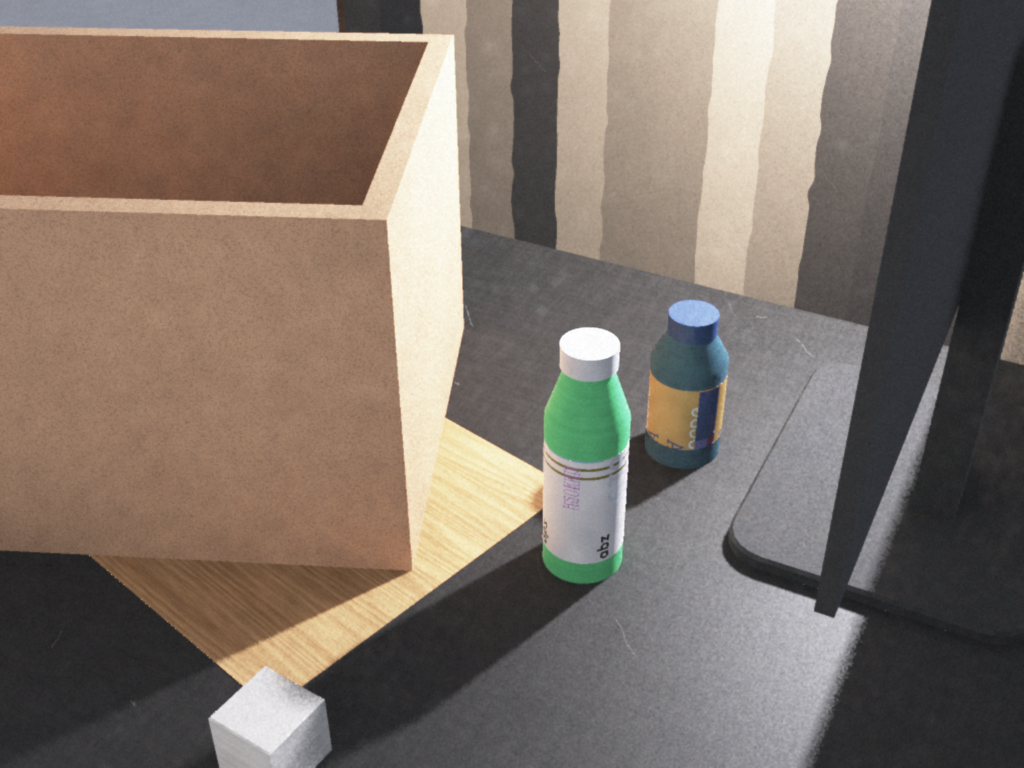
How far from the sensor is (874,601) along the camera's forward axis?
0.643 metres

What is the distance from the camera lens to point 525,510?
715 millimetres

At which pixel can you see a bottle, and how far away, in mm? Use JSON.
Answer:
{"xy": [585, 460], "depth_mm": 615}

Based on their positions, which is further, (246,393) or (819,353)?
(819,353)

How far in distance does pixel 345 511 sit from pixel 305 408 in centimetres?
7.0

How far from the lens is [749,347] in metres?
0.862

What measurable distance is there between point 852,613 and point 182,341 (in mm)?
381

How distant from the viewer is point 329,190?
0.815m

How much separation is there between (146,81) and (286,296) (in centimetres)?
28.8

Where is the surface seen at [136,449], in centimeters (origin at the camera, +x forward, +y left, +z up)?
(63.8, 20.1, -3.5)

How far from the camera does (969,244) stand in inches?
23.48

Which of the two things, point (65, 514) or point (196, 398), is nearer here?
point (196, 398)

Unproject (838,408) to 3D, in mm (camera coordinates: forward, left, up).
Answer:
(782, -214, -16)

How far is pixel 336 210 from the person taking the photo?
0.556 metres

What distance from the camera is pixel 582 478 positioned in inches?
24.46

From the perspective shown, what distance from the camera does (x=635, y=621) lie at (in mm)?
640

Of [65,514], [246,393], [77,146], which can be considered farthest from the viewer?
[77,146]

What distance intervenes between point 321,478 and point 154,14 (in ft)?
11.729
